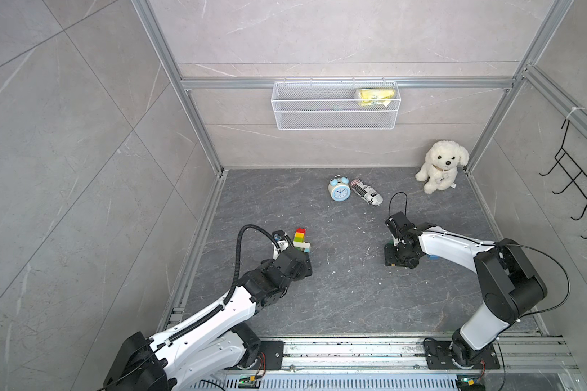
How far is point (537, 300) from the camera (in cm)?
47.8
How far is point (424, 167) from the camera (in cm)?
114.8
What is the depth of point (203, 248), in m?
0.978
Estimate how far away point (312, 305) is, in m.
0.842
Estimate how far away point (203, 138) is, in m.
1.098
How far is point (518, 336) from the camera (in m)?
0.802
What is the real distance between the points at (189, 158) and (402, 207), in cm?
88.3
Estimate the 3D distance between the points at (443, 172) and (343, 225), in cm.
46.2
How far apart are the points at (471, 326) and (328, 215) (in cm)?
60.4
